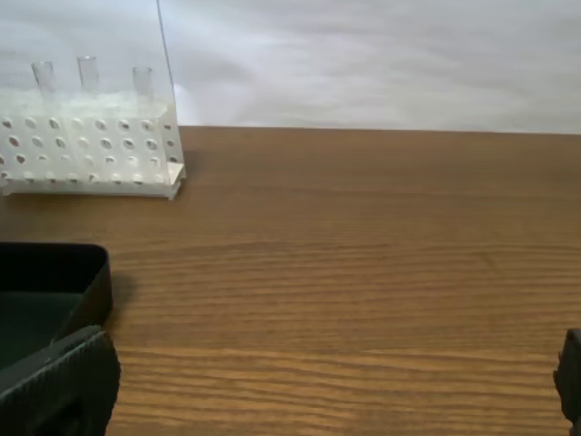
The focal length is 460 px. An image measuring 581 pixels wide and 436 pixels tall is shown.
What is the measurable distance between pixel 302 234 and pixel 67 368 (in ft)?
1.11

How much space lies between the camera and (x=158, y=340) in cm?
32.3

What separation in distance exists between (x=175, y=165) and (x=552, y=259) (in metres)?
0.37

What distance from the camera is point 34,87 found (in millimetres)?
630

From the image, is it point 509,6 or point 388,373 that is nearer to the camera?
point 388,373

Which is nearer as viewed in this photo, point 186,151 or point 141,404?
point 141,404

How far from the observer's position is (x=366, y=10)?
0.53 metres

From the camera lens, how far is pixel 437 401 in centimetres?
27.0

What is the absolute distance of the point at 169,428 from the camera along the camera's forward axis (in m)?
0.27

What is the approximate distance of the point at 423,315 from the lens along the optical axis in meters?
0.33

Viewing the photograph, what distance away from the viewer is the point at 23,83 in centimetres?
63.1

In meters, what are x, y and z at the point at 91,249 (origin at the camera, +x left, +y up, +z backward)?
(0.139, -0.022, -0.337)

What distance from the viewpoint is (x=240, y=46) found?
22.48 inches

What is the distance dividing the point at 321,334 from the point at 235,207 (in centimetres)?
18.5

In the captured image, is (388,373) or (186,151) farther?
(186,151)

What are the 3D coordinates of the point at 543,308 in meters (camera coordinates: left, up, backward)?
(-0.194, -0.069, -0.329)

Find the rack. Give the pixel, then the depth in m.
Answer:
[80, 150], 0.462 m

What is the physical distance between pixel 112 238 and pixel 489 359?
329 millimetres
